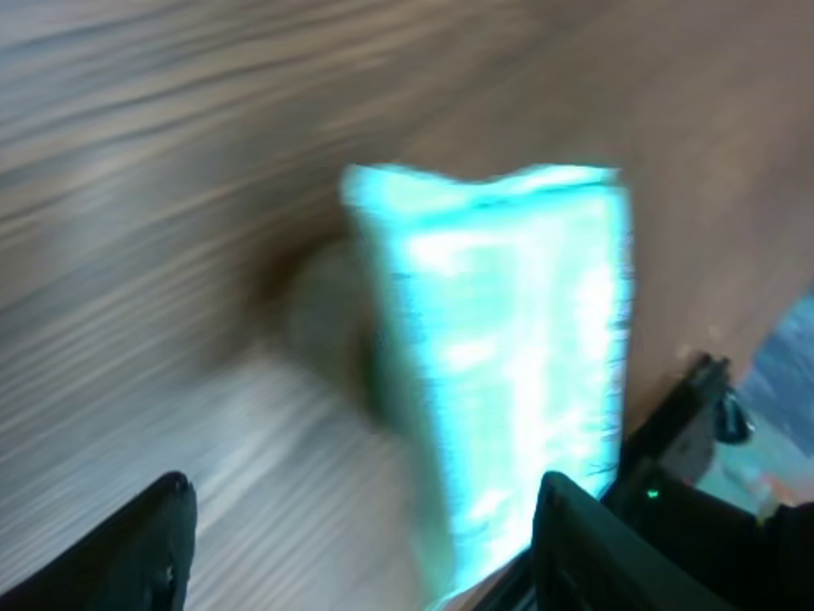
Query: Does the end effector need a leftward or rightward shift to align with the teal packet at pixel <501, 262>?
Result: right
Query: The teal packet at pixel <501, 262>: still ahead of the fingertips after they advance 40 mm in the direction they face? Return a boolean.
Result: true
